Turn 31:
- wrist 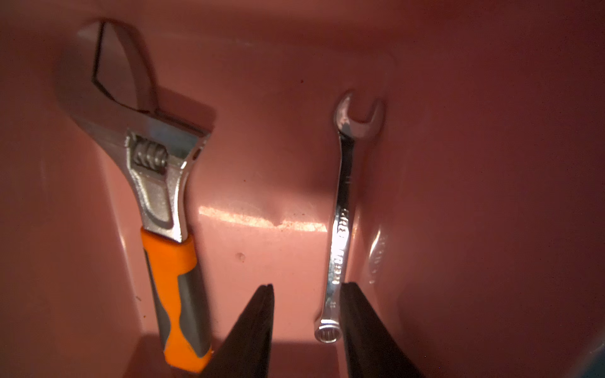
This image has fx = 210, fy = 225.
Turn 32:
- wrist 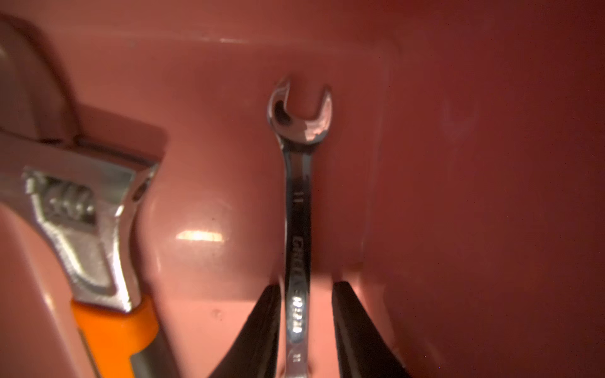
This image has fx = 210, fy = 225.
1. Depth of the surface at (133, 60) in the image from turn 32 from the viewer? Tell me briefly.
Approximately 6.1 centimetres.
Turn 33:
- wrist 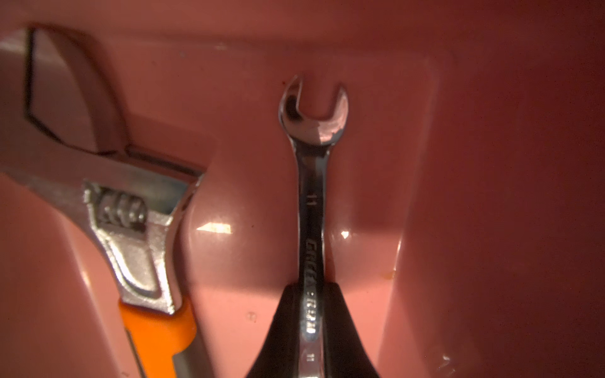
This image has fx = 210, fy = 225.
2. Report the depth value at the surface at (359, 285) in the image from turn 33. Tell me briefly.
9.2 centimetres, roughly.
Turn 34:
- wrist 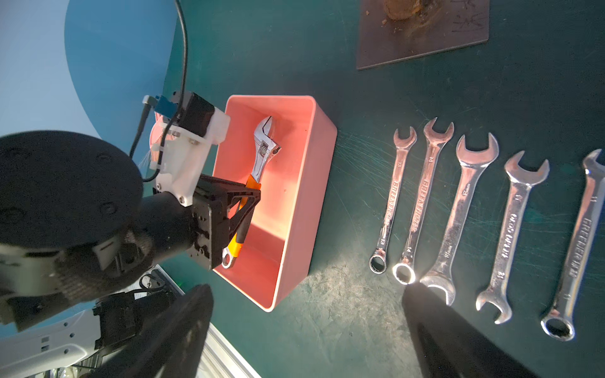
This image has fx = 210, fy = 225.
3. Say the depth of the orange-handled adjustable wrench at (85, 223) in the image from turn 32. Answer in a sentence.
It's about 6.4 centimetres away.
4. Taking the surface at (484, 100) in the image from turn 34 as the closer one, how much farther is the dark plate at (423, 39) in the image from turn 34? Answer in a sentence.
It's 3.6 centimetres farther away.
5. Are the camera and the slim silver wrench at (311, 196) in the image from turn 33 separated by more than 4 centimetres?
Yes
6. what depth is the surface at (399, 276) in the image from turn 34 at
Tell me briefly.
Around 24.4 centimetres.
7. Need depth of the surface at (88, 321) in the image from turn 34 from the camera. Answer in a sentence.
It's roughly 35.7 centimetres from the lens.
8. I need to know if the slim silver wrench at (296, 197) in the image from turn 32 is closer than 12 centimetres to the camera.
Yes
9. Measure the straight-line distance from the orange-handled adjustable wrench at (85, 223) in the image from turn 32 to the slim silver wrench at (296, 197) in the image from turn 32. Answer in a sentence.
It's about 6.5 centimetres.
